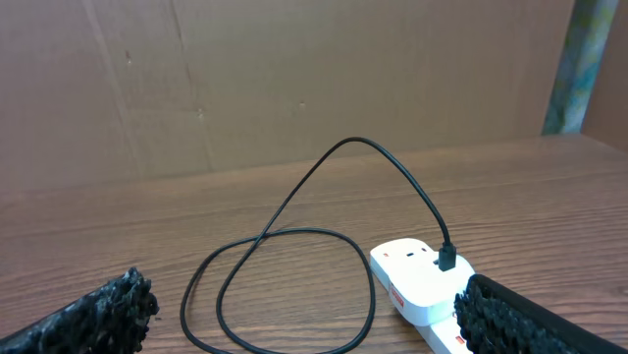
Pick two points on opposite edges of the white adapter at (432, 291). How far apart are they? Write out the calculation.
Physical span ≈ 7.3 cm
Edge pixels: (401, 313), (470, 267)
Span in pixels = √((470 − 401)² + (313 − 267)²) = 83 px
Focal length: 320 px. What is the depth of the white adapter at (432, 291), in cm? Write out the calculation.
Depth = focal length × physical span ÷ span in pixels = 320 × 7.3 ÷ 83 = 28.1 cm
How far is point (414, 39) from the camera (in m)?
0.569
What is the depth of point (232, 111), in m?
0.604
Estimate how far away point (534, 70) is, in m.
0.603
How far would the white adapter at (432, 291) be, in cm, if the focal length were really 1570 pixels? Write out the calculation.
Depth = focal length × physical span ÷ span in pixels = 1570 × 7.3 ÷ 83 = 138.1 cm
